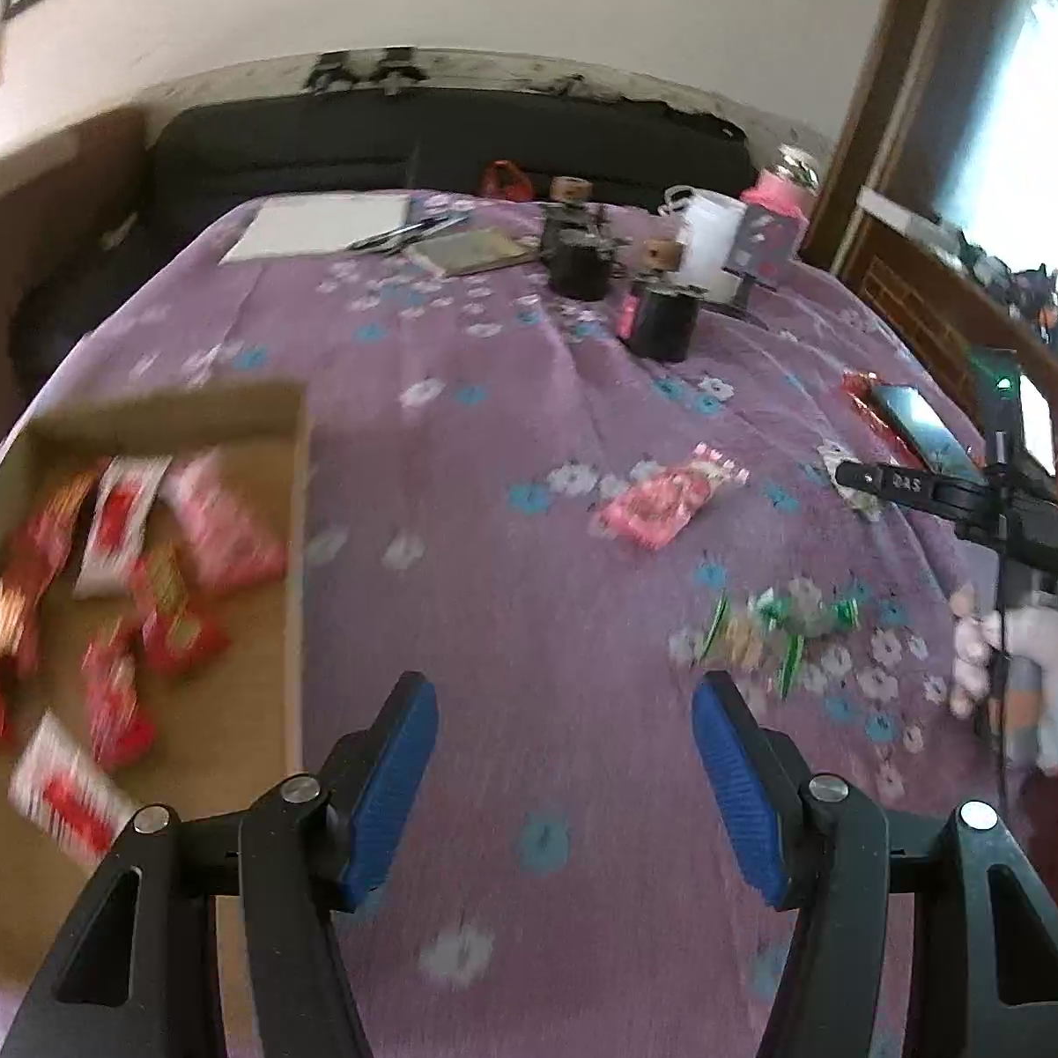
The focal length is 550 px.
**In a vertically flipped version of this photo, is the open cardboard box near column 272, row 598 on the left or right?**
left

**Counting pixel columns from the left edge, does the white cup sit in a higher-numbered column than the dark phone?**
no

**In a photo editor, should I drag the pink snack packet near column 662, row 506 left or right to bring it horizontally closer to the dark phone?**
right

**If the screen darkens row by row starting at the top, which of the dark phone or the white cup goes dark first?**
the white cup

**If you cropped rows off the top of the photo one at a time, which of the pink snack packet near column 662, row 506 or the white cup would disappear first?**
the white cup

